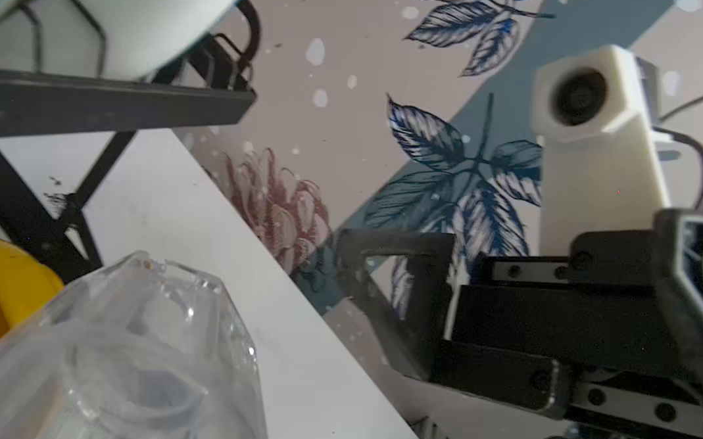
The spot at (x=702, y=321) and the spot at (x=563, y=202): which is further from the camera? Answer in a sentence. My answer is the spot at (x=563, y=202).
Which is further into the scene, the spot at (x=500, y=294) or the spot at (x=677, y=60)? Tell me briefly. The spot at (x=677, y=60), I'd say.
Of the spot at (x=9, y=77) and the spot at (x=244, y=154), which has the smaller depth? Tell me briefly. Should be the spot at (x=9, y=77).
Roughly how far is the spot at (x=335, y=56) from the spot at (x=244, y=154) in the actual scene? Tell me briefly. approx 8.0 in
